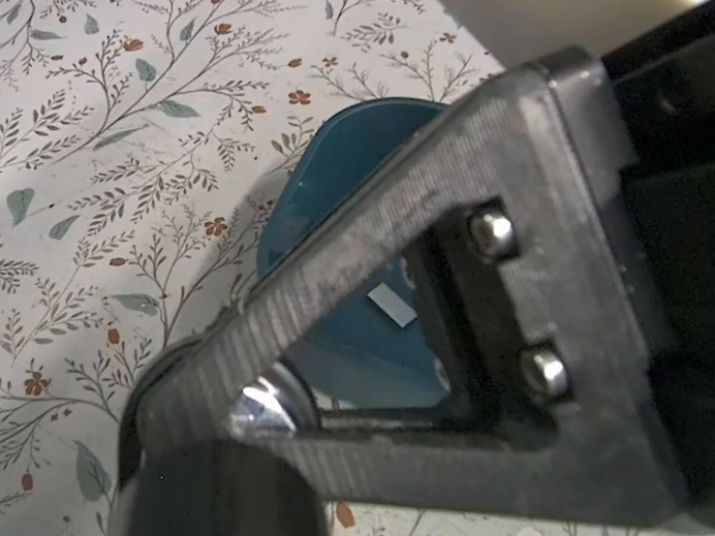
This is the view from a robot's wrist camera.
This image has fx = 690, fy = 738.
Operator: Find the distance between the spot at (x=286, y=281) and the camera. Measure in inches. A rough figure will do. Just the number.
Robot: 5
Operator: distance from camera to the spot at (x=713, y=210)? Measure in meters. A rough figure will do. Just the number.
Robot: 0.10
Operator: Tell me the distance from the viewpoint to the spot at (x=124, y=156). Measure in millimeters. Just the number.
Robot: 457
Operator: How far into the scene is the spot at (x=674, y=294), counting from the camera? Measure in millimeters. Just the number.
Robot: 114
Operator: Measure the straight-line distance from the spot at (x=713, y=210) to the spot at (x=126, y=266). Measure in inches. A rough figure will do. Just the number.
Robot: 14
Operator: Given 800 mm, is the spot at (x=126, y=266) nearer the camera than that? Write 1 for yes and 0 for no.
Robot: 1
